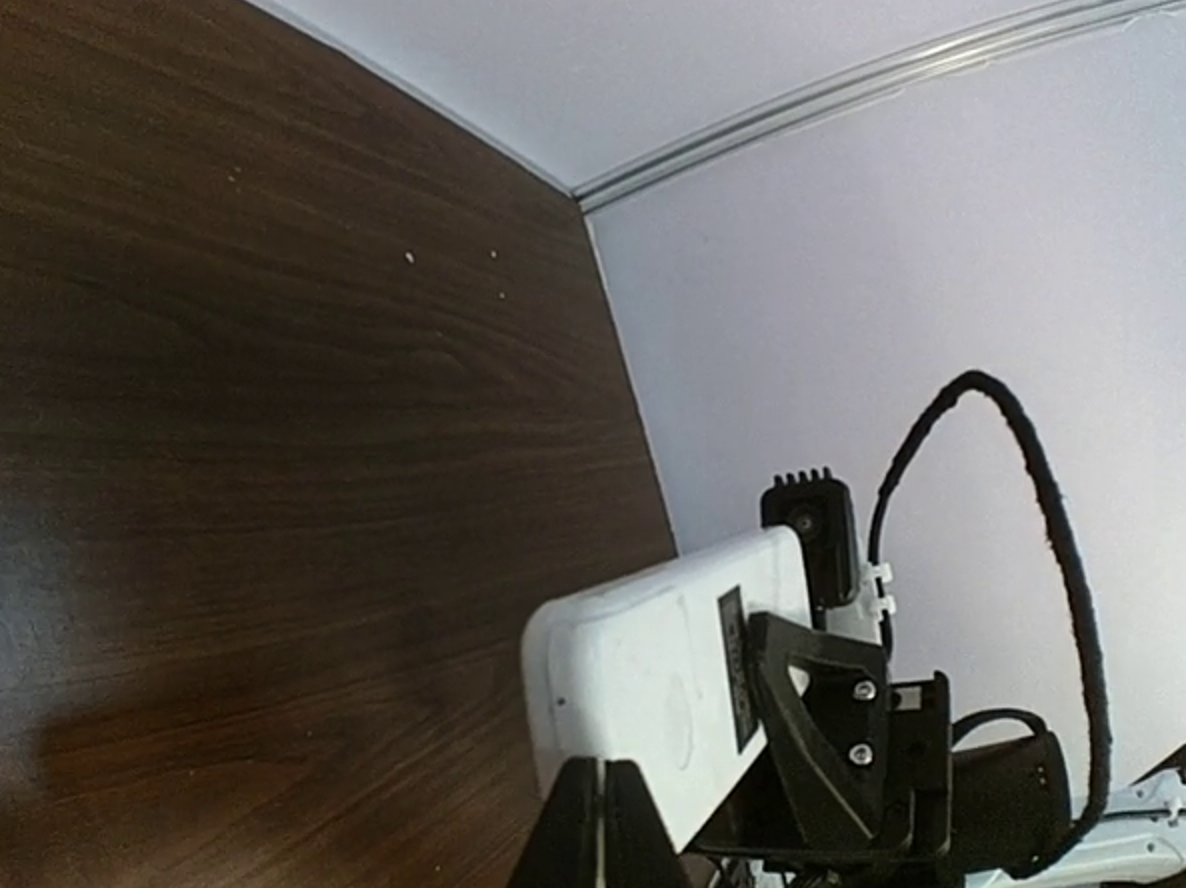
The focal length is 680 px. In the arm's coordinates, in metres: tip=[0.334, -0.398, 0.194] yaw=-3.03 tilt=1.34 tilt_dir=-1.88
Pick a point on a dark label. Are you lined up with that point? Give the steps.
Dark label: at (731, 607)
Going straight down, the gripper lands at: (117, 770)
Gap right in the picture ~ 0.041 m
Gap up in the picture ~ 0.045 m
Picture right, in the arm's axes = (cos(yaw), sin(yaw)) = (cos(-3.03), sin(-3.03)) = (-0.994, -0.111)
Picture up, in the arm's axes = (-sin(yaw), cos(yaw)) = (0.111, -0.994)
Move = gap right * picture right + gap up * picture up = 0.041 * (-0.994, -0.111) + 0.045 * (0.111, -0.994) = (-0.036, -0.049) m
New position = tip + move = (0.334, -0.398) + (-0.036, -0.049) = (0.298, -0.447) m
Length of the move = sqrt((-0.036)**2 + (-0.049)**2) = 0.061 m
Lined up (within 0.02 m)? 0.061 >= 0.02, so no
